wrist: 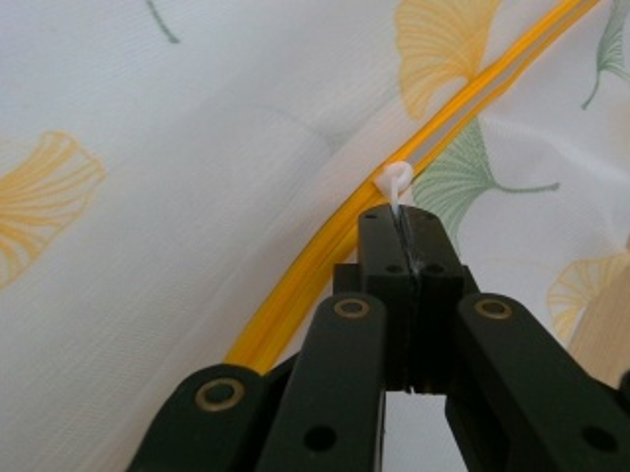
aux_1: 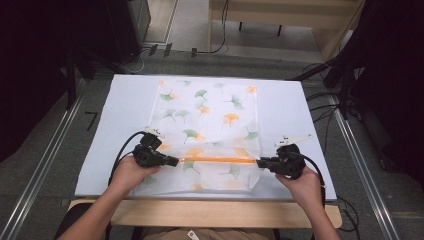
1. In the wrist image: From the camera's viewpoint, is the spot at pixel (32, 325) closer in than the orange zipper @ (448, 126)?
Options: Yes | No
Yes
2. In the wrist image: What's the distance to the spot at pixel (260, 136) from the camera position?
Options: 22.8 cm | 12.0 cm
12.0 cm
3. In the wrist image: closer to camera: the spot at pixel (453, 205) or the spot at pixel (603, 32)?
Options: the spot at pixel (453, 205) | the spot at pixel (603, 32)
the spot at pixel (453, 205)
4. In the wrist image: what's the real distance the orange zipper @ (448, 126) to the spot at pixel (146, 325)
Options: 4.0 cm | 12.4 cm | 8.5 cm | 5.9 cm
12.4 cm
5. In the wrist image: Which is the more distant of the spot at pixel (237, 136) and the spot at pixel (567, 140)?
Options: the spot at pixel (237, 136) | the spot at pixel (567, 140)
the spot at pixel (567, 140)
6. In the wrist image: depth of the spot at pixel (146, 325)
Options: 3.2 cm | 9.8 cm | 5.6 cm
9.8 cm
